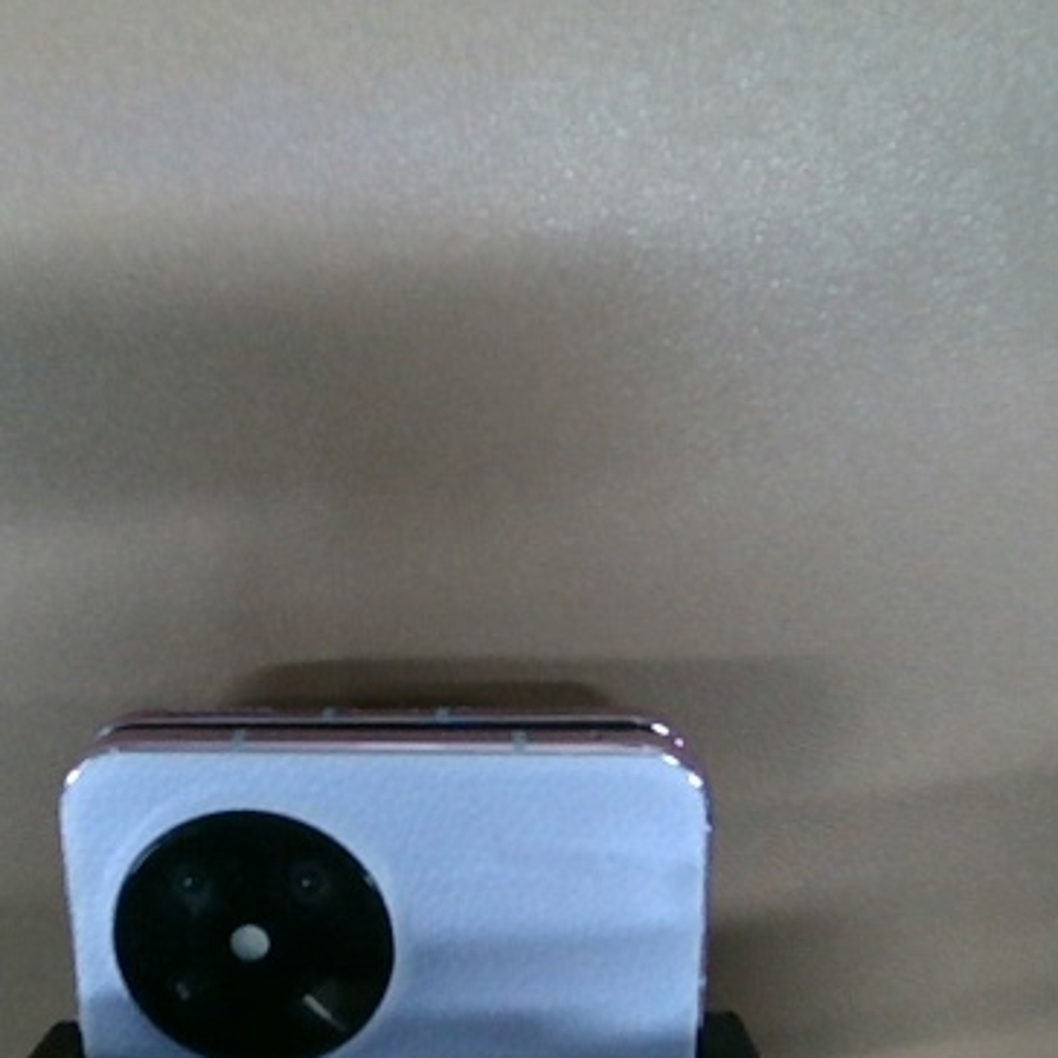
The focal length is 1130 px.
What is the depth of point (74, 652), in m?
0.151
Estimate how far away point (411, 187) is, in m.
0.134
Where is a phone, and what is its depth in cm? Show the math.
Position in the image: (390, 949)
Edge pixels: (82, 1021), (699, 1021)
Size in pixels = 699 - 82 = 617 px
True size ~ 7.2 cm
Depth = focal length * true size / size in pixels = 1130 * 7.2 / 617 = 13.2 cm
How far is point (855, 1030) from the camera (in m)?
0.166
